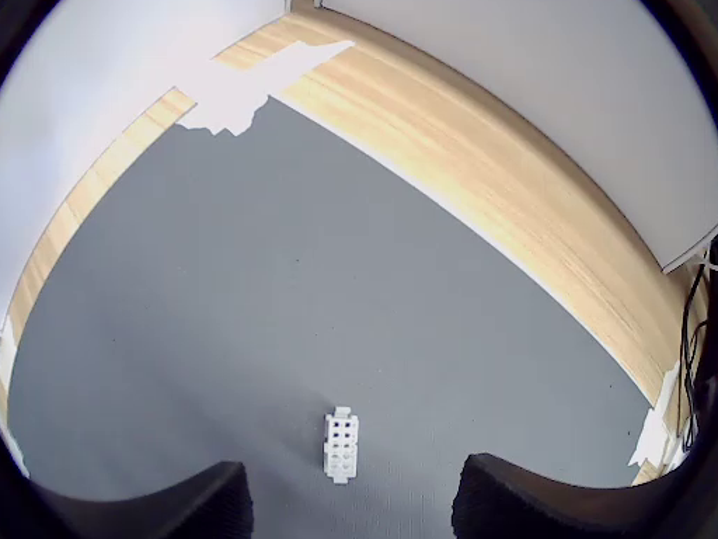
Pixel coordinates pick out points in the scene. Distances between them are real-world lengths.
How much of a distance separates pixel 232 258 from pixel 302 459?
3.58 inches

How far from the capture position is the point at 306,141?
0.626ft

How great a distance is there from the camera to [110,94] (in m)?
0.154

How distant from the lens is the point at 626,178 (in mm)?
176

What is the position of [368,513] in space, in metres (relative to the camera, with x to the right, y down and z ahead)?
(0.005, 0.103, 0.133)

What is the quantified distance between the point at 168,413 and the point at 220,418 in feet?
0.083

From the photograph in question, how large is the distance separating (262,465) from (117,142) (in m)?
0.197

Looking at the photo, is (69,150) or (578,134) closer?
(69,150)

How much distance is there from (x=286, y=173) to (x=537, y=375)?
0.153 metres

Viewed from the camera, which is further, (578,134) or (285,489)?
(578,134)

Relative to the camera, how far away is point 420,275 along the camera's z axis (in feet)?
0.562

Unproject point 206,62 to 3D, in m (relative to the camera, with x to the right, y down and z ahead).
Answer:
(-0.101, -0.138, 0.210)

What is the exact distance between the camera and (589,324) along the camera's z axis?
0.171 metres

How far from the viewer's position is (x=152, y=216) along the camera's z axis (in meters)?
0.169

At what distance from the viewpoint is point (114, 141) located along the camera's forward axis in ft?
0.604

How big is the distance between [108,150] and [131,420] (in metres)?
0.158

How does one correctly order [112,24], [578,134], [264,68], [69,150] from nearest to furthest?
[112,24] < [69,150] < [578,134] < [264,68]

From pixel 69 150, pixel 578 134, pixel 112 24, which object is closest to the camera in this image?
pixel 112 24

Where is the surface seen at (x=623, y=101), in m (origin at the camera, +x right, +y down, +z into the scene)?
(0.145, -0.089, 0.134)

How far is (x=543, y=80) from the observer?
175 millimetres

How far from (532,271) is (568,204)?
57 mm

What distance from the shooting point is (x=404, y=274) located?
17.1 centimetres

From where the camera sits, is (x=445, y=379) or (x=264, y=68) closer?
(x=445, y=379)
